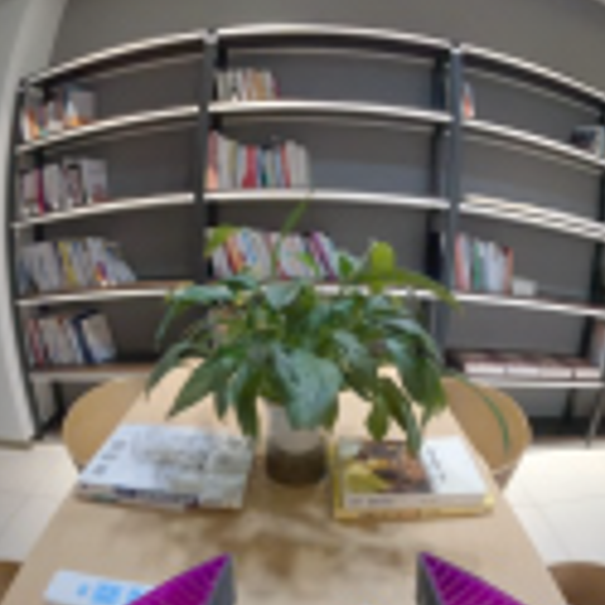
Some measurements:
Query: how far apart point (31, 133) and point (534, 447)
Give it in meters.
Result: 3.23 m.
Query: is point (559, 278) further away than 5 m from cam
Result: Nope.
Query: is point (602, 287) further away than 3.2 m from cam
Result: Nope.
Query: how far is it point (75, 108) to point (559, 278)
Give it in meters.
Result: 2.74 m.
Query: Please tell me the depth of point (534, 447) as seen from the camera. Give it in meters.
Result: 2.00 m.
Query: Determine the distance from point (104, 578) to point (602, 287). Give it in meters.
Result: 2.62 m.
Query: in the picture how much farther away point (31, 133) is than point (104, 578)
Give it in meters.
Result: 1.39 m.
